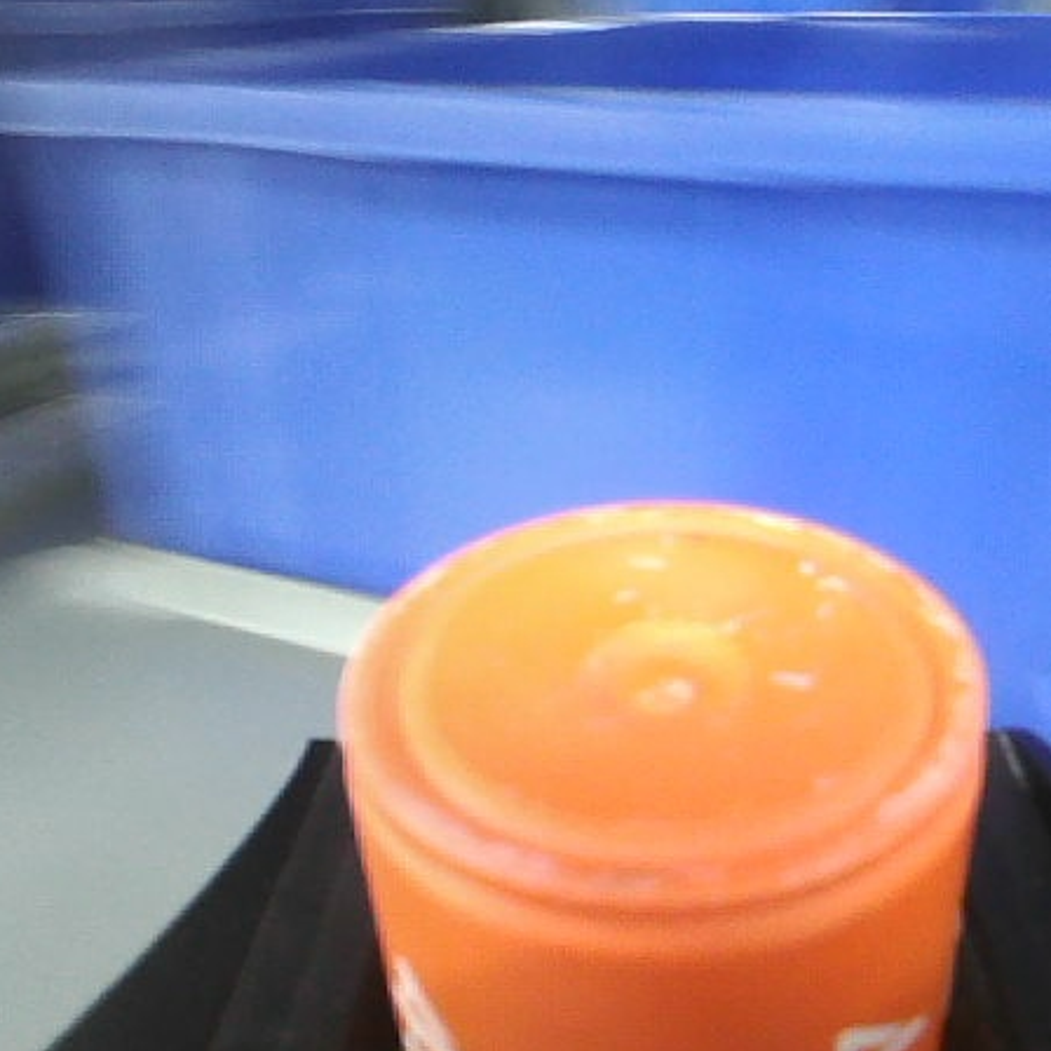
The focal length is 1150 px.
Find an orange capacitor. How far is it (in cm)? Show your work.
Position in the image: (665, 674)
Edges: (350, 799), (979, 799)
Apparent size = 979 - 350 = 629 px
Actual size ≈ 4.3 cm
Depth = focal length × actual size / apparent size = 1150 × 4.3 / 629 = 7.9 cm
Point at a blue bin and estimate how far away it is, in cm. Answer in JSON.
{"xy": [606, 301], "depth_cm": 29.4}
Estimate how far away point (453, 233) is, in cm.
30.2
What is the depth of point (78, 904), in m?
0.271
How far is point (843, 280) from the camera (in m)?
0.269
